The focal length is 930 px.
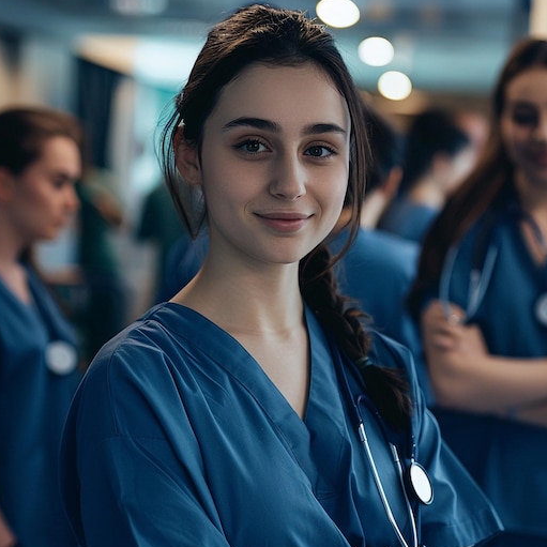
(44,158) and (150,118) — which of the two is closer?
(44,158)

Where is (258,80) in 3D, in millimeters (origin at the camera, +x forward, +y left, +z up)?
(996, 16, 204)

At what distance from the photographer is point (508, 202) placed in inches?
72.4

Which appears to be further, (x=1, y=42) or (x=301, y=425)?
(x=1, y=42)

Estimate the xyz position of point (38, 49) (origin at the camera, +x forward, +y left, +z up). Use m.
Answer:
(6.99, 1.74, 1.65)

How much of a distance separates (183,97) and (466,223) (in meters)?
0.88

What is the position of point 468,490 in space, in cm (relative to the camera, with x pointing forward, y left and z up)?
(117, -25, -28)

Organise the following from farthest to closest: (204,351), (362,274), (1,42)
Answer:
1. (1,42)
2. (362,274)
3. (204,351)

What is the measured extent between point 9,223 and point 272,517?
4.63ft

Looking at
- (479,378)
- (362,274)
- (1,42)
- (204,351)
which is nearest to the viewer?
(204,351)

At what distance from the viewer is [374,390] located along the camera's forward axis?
3.63ft

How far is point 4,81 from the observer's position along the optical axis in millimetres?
6775

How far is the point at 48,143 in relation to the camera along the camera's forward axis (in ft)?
7.33

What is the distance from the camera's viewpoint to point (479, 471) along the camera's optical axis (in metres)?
1.65

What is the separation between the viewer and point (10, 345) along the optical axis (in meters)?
1.97

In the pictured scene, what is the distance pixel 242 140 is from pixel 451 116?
2.97 metres

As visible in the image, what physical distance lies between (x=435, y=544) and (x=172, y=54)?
6.36 metres

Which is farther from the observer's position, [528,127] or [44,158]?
[44,158]

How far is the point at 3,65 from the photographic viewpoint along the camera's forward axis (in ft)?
22.2

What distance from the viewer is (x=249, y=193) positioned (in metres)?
0.99

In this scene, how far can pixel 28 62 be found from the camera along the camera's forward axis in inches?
273

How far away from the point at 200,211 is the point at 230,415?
0.29 m

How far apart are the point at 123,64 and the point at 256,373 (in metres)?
6.42
